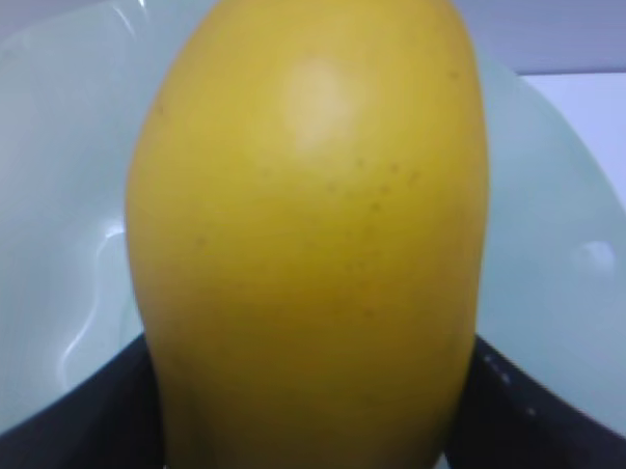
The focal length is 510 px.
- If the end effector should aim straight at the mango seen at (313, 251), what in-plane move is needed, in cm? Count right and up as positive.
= [0.0, 4.5]
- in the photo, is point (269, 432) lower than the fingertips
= yes
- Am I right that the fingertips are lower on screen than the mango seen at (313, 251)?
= yes
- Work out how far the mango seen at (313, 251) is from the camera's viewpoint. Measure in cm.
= 6.7
